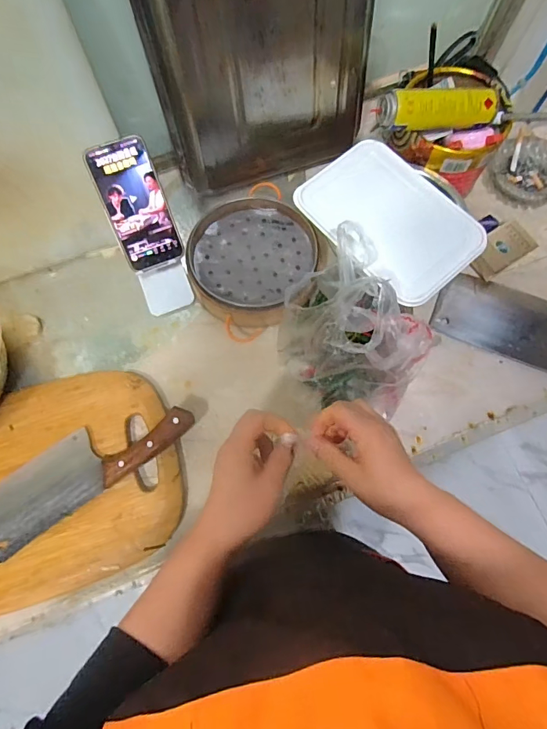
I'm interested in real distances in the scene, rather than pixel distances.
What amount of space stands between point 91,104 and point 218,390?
353mm

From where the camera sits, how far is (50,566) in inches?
18.38

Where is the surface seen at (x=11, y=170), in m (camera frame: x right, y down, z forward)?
(-0.301, -0.223, 0.465)

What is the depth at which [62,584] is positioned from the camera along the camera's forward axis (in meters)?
0.468

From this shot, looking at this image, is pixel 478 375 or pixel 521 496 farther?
pixel 521 496

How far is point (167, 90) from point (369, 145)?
10.27 inches

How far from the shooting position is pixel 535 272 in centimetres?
59.4

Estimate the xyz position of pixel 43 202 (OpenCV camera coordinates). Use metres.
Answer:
(-0.286, -0.201, 0.506)

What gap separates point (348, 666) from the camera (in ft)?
0.693

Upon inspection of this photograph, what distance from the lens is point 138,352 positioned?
1.797 feet

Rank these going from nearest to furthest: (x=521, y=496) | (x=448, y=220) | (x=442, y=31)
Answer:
(x=448, y=220)
(x=442, y=31)
(x=521, y=496)

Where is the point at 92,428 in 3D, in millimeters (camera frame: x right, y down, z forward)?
(-220, 77, 502)

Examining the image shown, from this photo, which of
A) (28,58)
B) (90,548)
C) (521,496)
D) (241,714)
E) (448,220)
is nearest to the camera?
(241,714)

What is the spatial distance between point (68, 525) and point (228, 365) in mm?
265

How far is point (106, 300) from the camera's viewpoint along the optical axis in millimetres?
571

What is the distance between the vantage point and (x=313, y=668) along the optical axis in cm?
21.4

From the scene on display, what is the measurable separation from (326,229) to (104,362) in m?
0.337

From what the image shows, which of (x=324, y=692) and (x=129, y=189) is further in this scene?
(x=129, y=189)

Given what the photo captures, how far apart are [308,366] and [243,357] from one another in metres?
0.089

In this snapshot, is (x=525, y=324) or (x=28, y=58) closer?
(x=28, y=58)

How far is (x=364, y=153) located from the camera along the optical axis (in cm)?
54.3

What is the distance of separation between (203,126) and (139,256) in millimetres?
176

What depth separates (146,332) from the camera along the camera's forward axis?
55.9 cm
